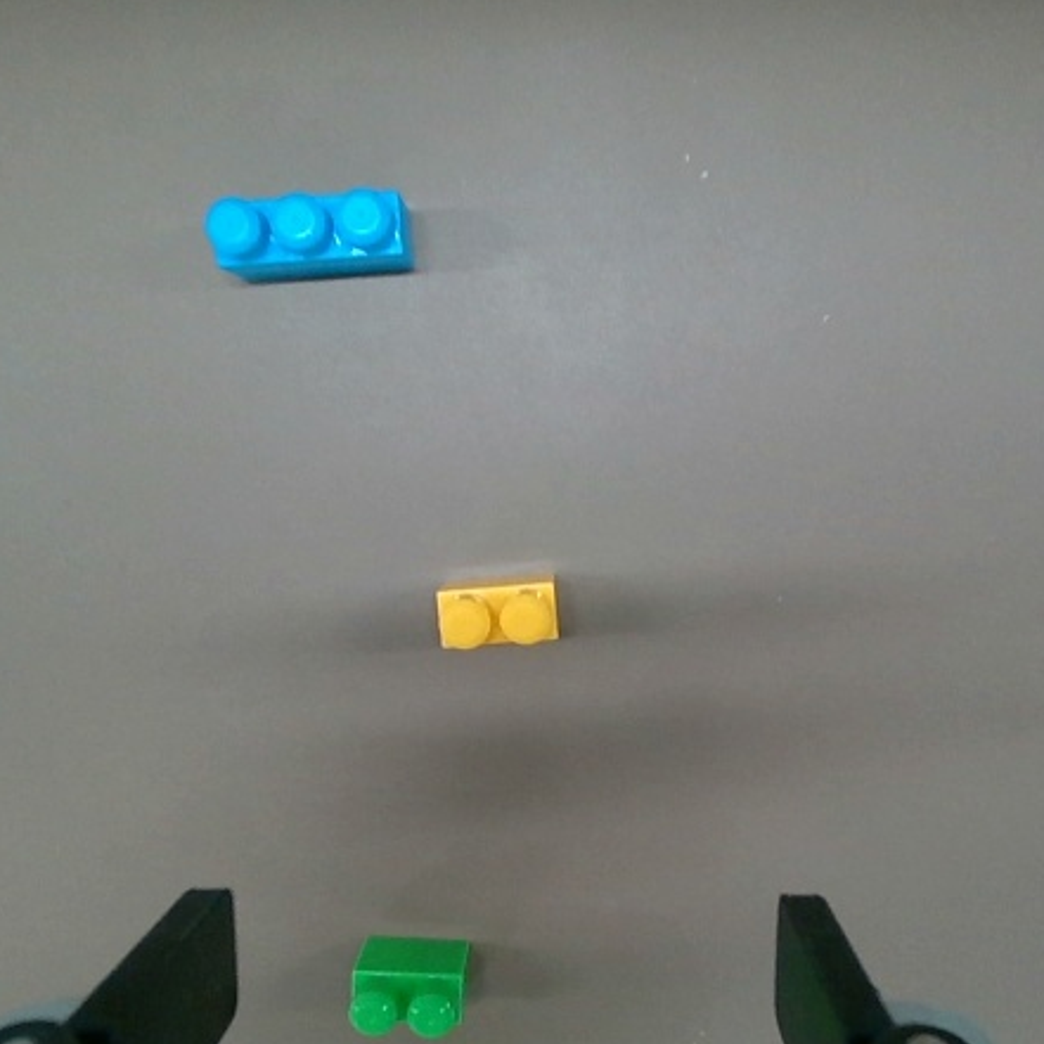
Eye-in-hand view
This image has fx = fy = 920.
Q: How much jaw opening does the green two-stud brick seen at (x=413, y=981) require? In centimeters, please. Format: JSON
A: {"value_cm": 6.5}
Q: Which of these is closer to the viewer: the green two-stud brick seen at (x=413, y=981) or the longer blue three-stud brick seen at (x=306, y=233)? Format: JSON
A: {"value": "longer blue three-stud brick"}
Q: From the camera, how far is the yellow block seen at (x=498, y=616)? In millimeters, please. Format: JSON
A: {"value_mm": 486}
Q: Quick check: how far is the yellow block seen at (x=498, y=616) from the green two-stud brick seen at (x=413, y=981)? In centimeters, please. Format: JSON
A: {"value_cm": 21.5}
